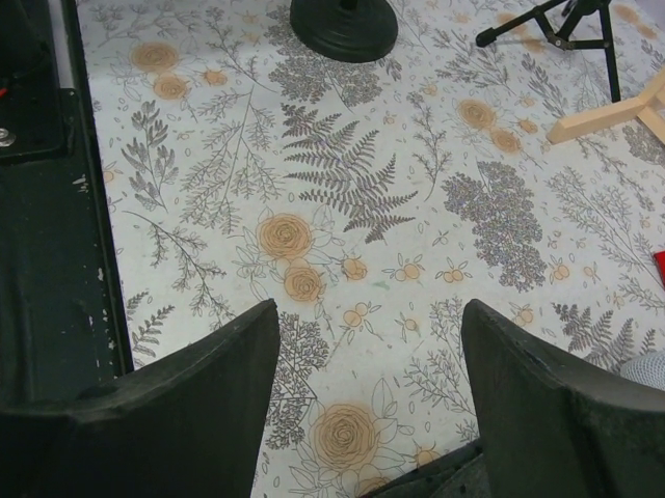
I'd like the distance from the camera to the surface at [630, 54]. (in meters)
0.534 m
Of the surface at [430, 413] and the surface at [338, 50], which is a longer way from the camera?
the surface at [338, 50]
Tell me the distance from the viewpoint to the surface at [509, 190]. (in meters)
0.391 m
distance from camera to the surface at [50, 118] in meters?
0.353 m
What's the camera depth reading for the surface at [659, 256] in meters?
0.370 m
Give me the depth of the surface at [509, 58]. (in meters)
0.489 m
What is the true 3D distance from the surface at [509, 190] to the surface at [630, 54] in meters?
0.324 m
